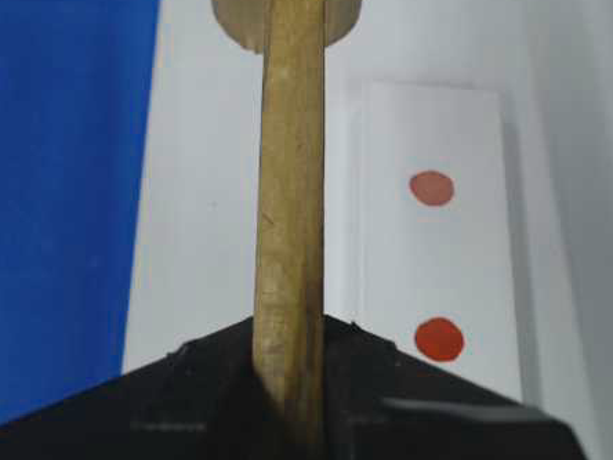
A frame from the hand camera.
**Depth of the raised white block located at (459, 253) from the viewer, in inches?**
13.0 in

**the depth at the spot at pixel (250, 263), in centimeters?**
34.1 cm

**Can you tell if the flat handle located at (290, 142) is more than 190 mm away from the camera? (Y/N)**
N

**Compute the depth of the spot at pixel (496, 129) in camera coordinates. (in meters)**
0.360 m

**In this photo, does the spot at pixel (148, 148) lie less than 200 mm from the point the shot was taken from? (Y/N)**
N

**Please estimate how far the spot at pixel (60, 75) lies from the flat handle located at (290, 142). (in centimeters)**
27.3 cm

